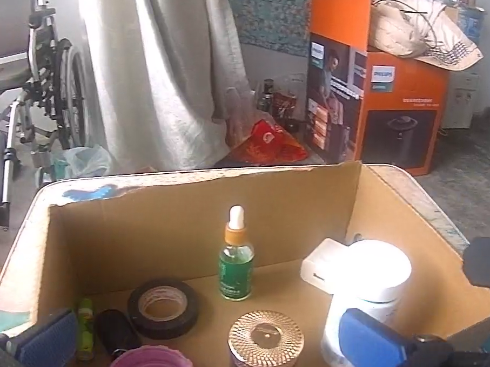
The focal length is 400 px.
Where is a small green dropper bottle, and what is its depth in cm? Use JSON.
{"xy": [236, 258], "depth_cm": 36.3}
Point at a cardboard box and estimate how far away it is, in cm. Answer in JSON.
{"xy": [374, 107], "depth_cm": 131.1}
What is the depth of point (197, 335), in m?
0.35
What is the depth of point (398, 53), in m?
1.19
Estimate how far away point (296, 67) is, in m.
1.92
